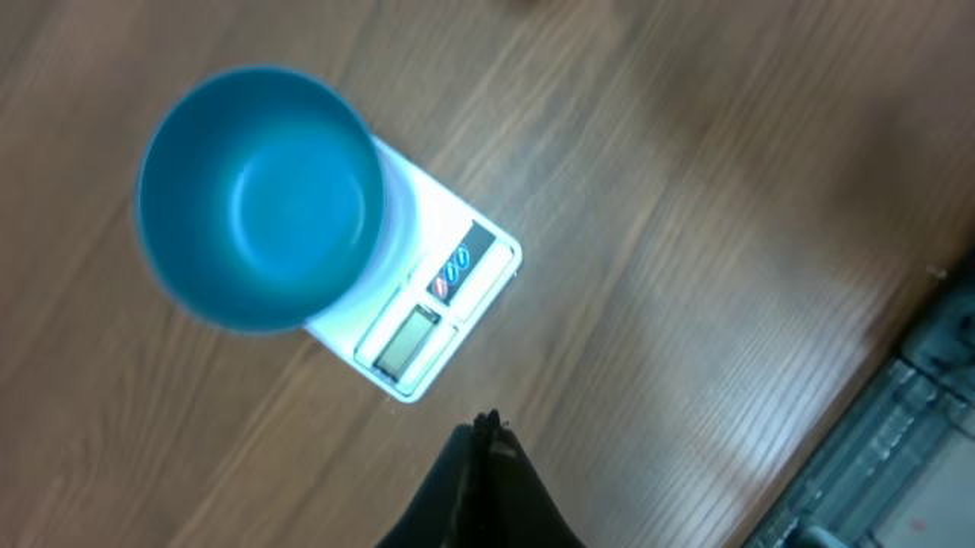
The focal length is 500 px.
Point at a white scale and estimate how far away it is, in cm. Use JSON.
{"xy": [401, 320], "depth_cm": 38.1}
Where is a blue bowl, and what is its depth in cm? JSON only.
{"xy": [259, 195], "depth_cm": 37.1}
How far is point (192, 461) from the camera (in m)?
0.418
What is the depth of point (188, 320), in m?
0.420
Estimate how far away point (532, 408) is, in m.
0.390
